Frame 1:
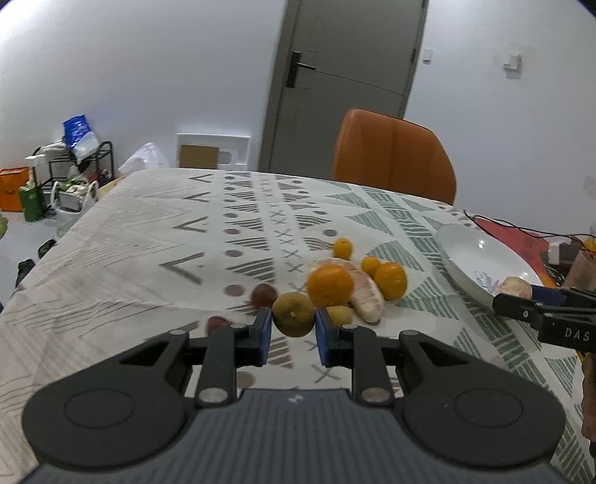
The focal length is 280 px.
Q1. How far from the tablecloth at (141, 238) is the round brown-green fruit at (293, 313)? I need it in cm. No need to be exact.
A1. Just about 23 centimeters.

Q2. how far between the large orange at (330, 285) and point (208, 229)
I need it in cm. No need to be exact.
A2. roughly 17 centimeters

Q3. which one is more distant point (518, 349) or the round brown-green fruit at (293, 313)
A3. Point (518, 349) is farther.

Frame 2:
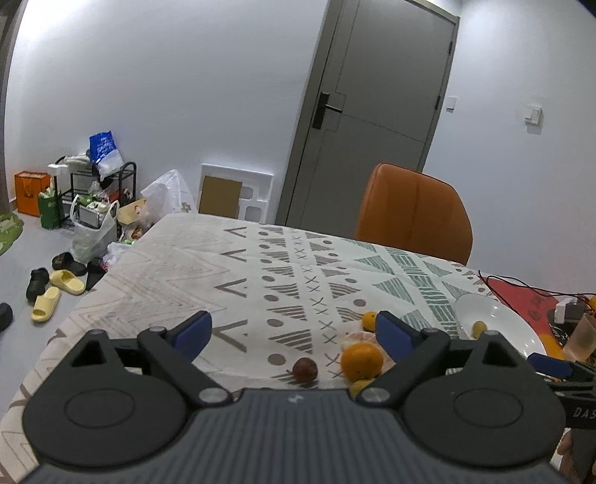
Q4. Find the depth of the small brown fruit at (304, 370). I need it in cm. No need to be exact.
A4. It's roughly 24 centimeters from the lens.

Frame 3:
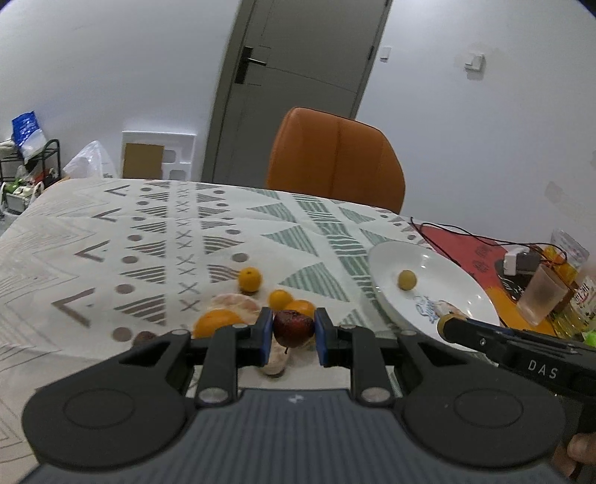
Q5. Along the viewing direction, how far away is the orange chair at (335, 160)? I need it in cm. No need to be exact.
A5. Depth: 80 centimeters.

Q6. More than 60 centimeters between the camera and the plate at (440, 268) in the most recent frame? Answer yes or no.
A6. no

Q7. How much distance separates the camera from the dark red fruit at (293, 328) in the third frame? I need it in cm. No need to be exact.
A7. 13 centimeters, roughly.

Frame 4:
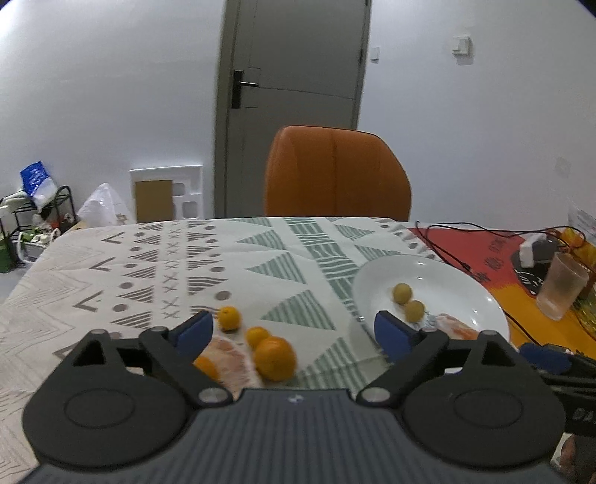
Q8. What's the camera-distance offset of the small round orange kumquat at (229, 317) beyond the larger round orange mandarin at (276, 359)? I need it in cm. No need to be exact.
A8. About 5 centimeters further away.

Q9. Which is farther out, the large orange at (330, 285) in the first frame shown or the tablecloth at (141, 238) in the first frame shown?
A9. The farther one is the tablecloth.

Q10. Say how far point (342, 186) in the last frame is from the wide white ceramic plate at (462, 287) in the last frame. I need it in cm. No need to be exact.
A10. roughly 55 centimeters

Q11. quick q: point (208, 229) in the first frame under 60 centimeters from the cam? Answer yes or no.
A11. yes

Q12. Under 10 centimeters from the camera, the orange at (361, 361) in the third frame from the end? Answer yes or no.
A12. no

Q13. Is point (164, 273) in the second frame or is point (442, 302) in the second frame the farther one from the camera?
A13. Point (442, 302) in the second frame lies farther out.

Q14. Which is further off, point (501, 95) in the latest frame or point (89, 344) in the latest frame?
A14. Point (501, 95) in the latest frame, by depth.

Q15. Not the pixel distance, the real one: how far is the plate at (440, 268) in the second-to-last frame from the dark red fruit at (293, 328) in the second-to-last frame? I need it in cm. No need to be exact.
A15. Around 34 centimeters, point to point.

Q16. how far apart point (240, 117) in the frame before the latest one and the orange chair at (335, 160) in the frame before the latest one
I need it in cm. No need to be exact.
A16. About 95 centimeters apart.

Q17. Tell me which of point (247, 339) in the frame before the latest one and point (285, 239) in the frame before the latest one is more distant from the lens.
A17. I think point (285, 239) in the frame before the latest one.

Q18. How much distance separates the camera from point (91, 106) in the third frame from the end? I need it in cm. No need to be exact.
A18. 133 centimeters, roughly.

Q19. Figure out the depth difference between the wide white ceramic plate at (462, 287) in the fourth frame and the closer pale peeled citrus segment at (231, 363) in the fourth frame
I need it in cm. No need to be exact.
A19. That's about 11 centimeters.

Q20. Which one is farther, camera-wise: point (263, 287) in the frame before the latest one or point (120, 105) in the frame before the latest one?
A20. Point (120, 105) in the frame before the latest one, I'd say.

